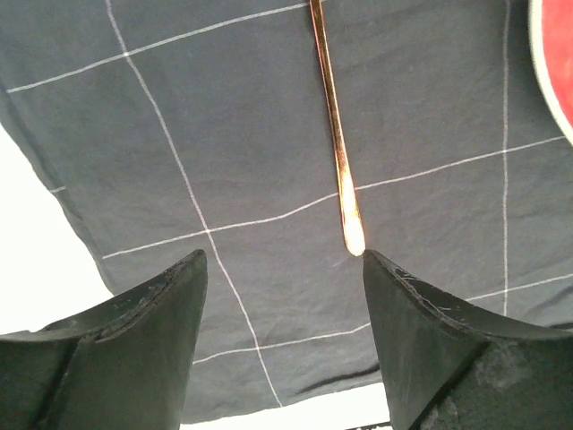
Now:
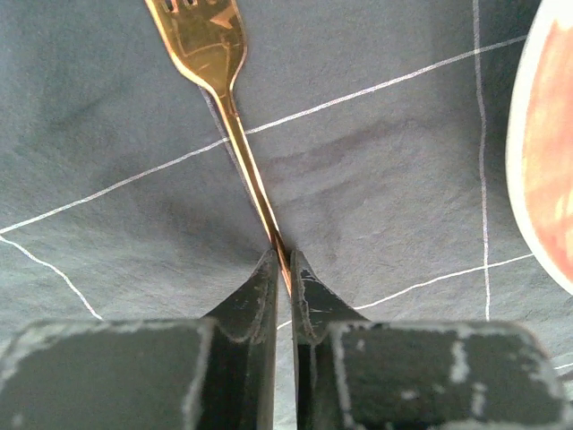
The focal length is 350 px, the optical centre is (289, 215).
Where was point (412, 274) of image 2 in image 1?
[443, 151]
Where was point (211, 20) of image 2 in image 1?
out of view
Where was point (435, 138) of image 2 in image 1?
[470, 15]
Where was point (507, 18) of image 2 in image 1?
out of view
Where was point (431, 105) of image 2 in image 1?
out of view
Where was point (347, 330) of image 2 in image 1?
on the gripper
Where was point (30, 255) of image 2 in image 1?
[136, 90]
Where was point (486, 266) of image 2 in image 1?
[505, 150]
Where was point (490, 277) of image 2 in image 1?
[508, 162]
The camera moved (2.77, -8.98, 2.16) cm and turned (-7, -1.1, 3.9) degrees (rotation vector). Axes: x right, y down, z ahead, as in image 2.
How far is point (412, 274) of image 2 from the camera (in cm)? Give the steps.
Same point in image 1: (443, 151)
Lens distortion: small
Without the rotation = (443, 151) rotated by (7, 1.1, -3.9) degrees = (450, 94)
Disparity in y = 94 − 274 = -180 px
Pixels from centre = 94 − 215 = -121 px
Depth = (focal length × move down − pixels from centre × move ahead) / disparity = (350 × (-8.98) − (-121) × 2.16) / (-180) = (-3143 − (-261.36)) / (-180) = -2881.64 / (-180) = 16.0 cm
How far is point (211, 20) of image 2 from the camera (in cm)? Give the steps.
Same point in image 1: out of view, so can't triangulate
Depth by eye ≈ 9.9 cm
